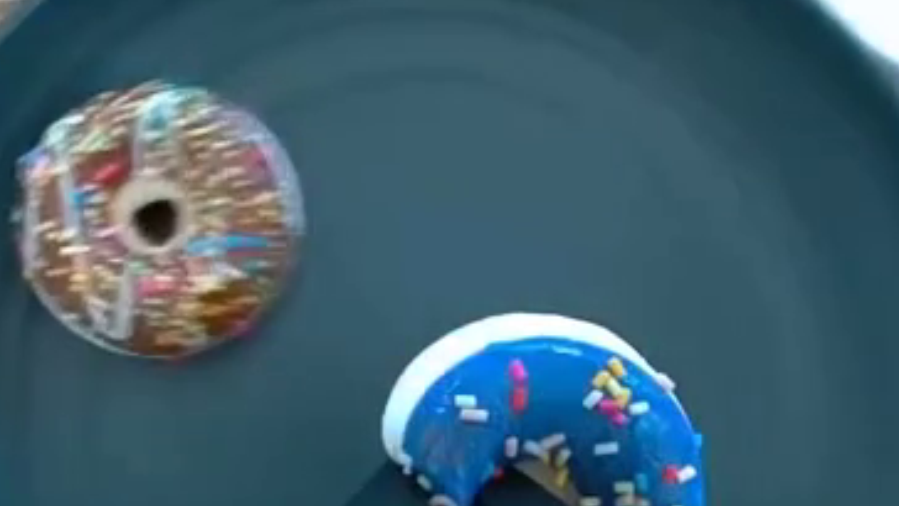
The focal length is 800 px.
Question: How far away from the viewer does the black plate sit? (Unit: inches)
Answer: 6.4 in.

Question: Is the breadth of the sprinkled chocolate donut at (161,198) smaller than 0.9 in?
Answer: No.

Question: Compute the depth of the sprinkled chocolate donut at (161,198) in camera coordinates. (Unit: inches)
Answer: 5.5 in.

